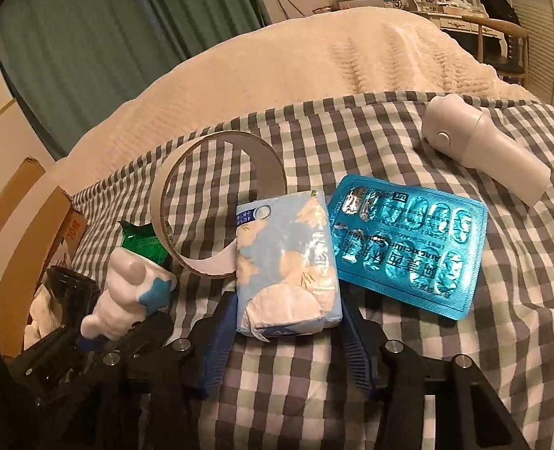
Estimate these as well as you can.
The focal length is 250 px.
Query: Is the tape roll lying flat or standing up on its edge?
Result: It is standing up on its edge.
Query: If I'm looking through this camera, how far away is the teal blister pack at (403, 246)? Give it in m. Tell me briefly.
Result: Depth: 0.109m.
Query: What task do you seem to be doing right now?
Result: I seem to be gripping or picking up a light blue packet from among the objects on the checked cloth.
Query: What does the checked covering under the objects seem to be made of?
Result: It seems to be made of woven fabric.
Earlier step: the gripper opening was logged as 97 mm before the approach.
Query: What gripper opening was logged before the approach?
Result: 97 mm
